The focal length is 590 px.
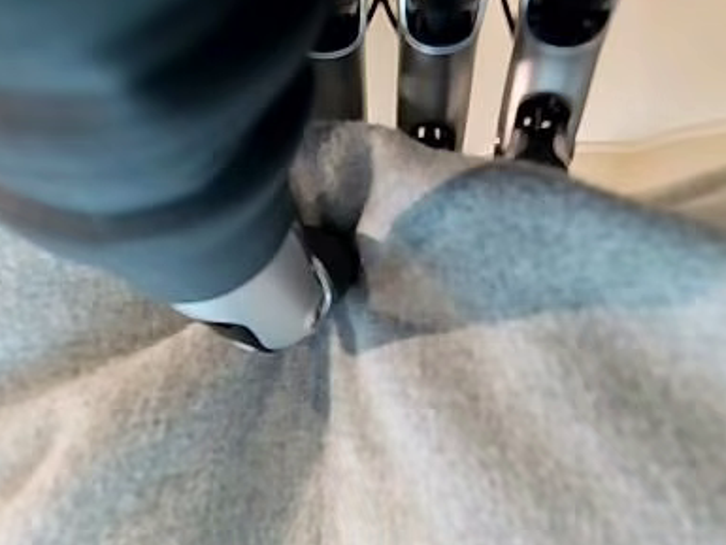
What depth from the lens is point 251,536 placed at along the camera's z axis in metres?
0.10

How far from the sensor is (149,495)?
0.299 feet

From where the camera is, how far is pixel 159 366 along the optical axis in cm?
9.8

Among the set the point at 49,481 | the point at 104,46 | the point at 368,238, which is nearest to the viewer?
the point at 104,46

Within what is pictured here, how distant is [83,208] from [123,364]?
0.05 metres

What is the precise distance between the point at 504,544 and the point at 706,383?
1.50 inches

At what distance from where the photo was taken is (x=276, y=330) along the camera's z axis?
9.9cm

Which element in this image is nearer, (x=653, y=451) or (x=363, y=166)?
(x=653, y=451)

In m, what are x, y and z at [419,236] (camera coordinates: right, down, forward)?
(0.010, -0.006, 0.107)

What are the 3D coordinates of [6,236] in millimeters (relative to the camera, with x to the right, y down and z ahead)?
(-57, -6, 91)

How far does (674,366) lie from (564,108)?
6.9 cm

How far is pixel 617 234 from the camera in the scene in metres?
0.10

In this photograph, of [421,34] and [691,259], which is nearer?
[691,259]

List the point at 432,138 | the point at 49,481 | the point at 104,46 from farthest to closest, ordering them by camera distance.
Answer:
1. the point at 432,138
2. the point at 49,481
3. the point at 104,46

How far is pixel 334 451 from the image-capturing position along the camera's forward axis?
10.4 cm

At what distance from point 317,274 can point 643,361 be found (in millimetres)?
53

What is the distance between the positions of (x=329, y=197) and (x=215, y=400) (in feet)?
0.14

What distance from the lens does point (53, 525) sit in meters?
0.09

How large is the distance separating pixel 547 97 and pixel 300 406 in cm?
8.7

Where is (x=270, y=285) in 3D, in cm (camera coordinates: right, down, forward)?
(-1.4, 0.2, 8.9)

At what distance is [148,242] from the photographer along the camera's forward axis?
0.07m

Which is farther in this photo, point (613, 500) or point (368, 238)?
point (368, 238)

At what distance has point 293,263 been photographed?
9.2cm
